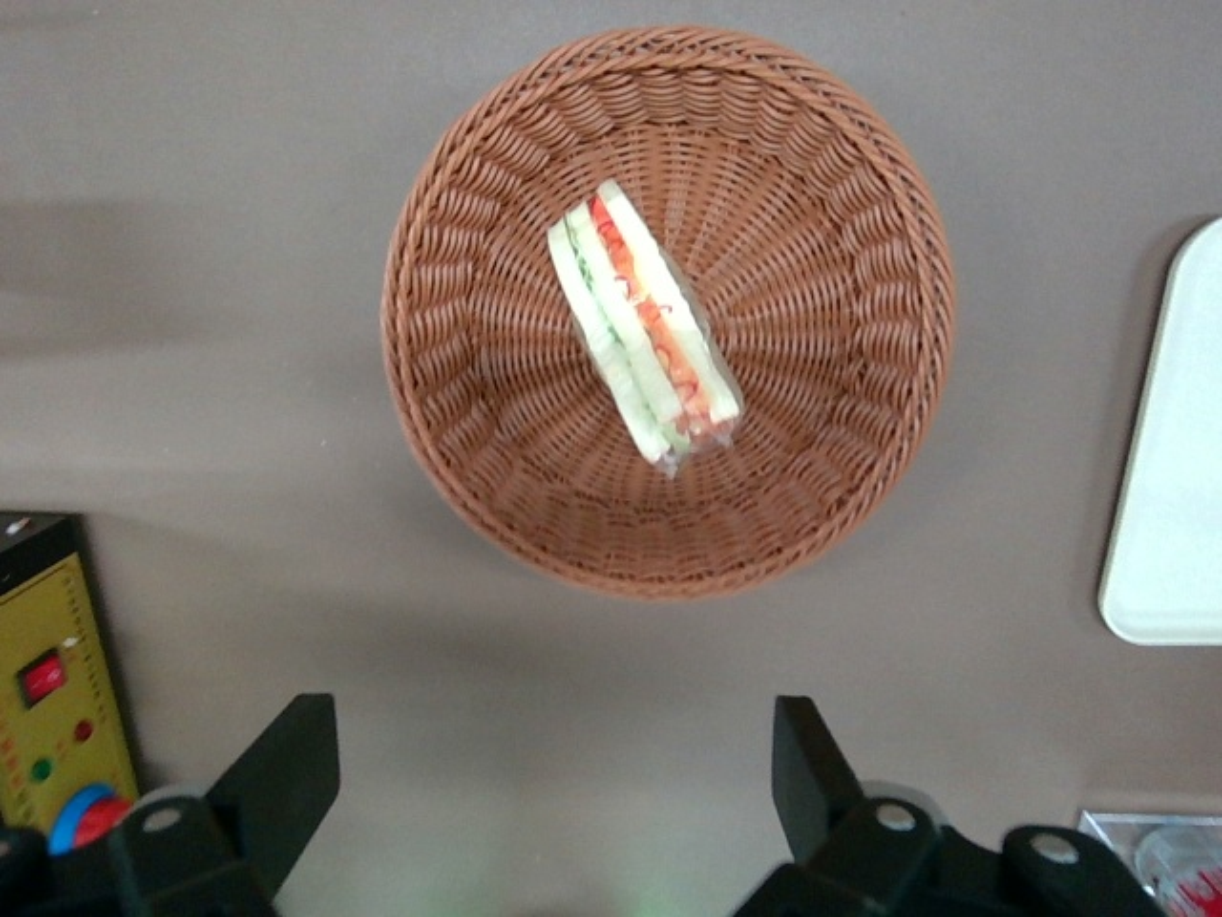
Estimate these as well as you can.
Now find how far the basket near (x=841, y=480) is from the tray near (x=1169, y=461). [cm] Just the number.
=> 21.0
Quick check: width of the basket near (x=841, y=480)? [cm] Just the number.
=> 28.9
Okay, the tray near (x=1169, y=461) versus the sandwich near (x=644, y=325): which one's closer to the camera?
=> sandwich
